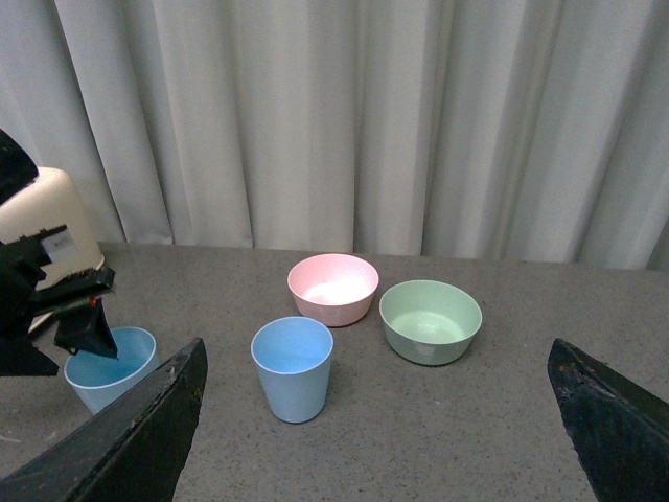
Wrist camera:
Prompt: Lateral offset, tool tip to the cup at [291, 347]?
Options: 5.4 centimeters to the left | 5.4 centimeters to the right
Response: 5.4 centimeters to the left

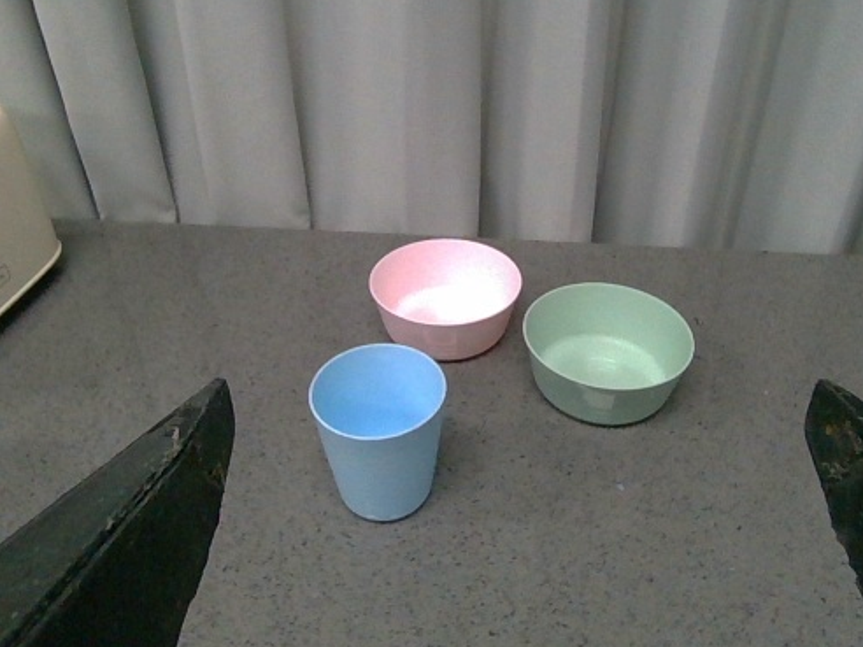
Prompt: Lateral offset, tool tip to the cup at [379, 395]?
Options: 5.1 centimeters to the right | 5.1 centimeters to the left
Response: 5.1 centimeters to the left

